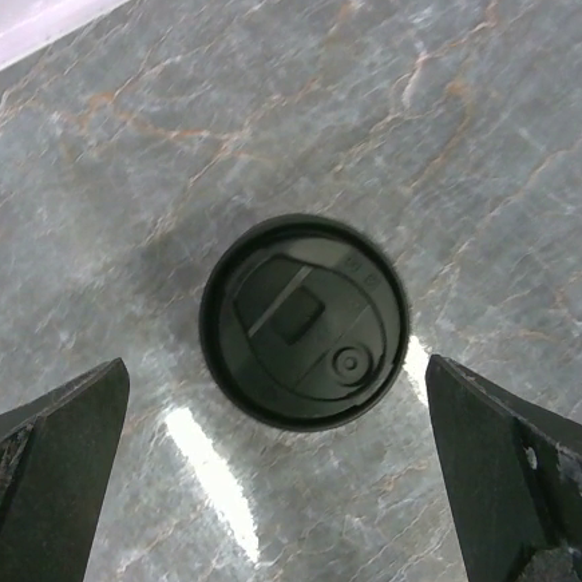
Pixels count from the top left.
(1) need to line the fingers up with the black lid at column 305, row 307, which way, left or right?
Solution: right
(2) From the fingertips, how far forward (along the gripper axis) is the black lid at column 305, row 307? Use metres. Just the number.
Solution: 0.048
